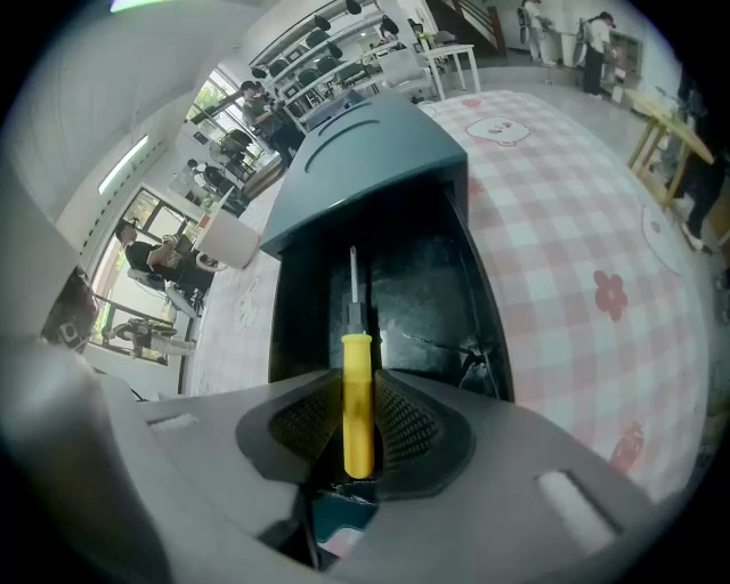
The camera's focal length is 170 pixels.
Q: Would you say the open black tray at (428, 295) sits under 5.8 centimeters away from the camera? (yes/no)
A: No.
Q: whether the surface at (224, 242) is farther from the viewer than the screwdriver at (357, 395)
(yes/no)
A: Yes.
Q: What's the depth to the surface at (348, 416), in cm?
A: About 9.0 centimeters.
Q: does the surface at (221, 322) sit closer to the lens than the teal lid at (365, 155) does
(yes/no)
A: No.
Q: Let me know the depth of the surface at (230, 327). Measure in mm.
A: About 247 millimeters.
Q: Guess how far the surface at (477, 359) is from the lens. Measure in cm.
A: About 8.2 centimeters.
